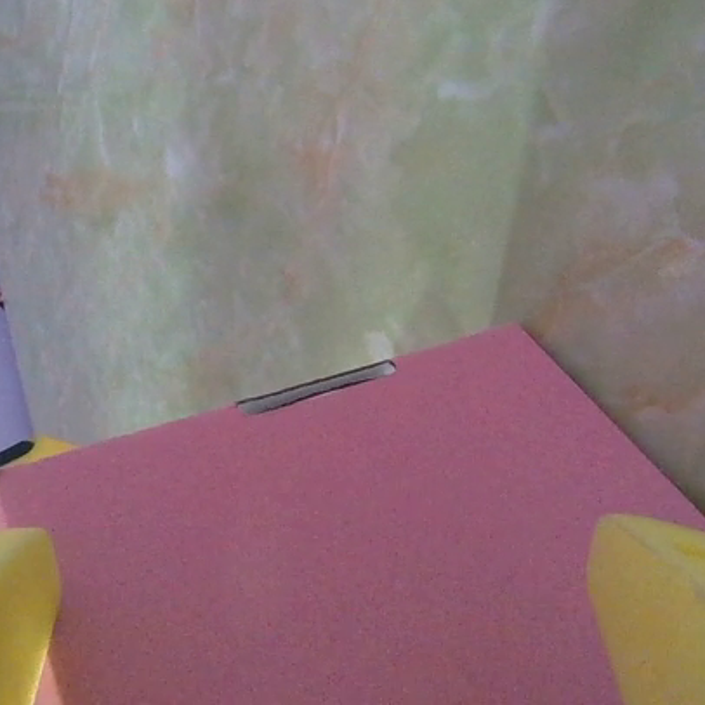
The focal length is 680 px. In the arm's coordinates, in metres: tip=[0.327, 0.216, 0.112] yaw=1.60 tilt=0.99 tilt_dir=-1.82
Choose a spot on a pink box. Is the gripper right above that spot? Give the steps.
Pink box: pixel (372, 540)
Going straight down, the gripper lands at: (691, 396)
Error right in the image ≈ -0.010 m
Error up in the image ≈ -0.009 m
Image right, in the arm's axes = (cos(yaw), sin(yaw)) = (cos(1.60), sin(1.60)) = (-0.029, 1.000)
Image up, in the arm's axes = (-sin(yaw), cos(yaw)) = (-1.000, -0.029)
Move = error right * image right + error up * image up = -0.010 * (-0.029, 1.000) + (-0.009) * (-1.000, -0.029) = (0.009, -0.010) m
Goal = tip + move = (0.327, 0.216) + (0.009, -0.010) = (0.336, 0.206) m
Distance to move = sqrt(0.009^2 + (-0.010)^2) = 0.013 m
Lined up (within 0.02 m)? 0.013 < 0.02, so yes
